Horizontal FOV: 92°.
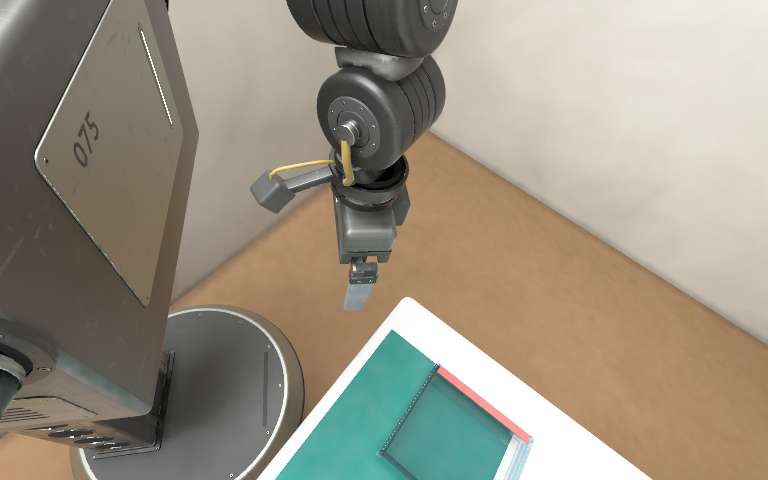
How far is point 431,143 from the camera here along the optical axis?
2.08 meters

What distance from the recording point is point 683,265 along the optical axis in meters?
1.74

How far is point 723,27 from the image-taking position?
3.935 feet

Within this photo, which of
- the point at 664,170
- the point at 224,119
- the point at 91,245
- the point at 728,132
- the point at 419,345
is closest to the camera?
the point at 91,245

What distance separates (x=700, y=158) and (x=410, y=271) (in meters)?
1.21

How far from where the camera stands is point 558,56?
1.52 meters

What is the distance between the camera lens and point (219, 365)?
993mm

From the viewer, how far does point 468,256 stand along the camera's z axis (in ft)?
5.53

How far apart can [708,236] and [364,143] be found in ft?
6.39

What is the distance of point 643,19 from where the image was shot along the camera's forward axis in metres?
1.30

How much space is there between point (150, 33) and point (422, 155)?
175.5cm

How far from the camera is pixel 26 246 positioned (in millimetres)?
168

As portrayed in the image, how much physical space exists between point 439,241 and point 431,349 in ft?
3.56

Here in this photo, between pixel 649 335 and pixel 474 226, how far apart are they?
34.96 inches

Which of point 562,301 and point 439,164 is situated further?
point 439,164

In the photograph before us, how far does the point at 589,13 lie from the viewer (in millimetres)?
1380

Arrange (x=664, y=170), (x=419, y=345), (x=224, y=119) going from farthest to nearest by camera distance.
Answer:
(x=664, y=170)
(x=224, y=119)
(x=419, y=345)

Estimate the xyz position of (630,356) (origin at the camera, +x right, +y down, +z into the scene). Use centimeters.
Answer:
(102.7, 48.6, 155.7)

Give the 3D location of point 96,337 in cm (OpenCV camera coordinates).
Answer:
(-17.5, 5.9, 22.7)

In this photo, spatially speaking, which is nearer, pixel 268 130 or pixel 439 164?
pixel 268 130

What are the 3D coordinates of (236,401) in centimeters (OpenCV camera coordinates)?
(-37.6, 41.2, 95.3)

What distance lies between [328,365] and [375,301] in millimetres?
304

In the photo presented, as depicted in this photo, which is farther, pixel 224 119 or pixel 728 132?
pixel 728 132
